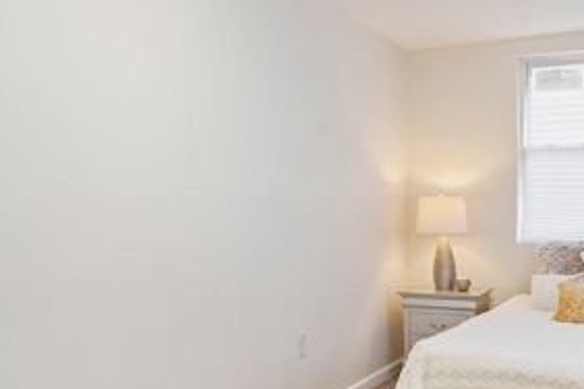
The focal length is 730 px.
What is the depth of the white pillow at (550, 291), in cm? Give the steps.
Edges: (531, 278), (576, 278)
Real size ≈ 25.2 cm
Size in pixels = 576 - 531 = 45 px
Distance = focal length * real size / size in pixels = 730 * 25.2 / 45 = 408.8 cm
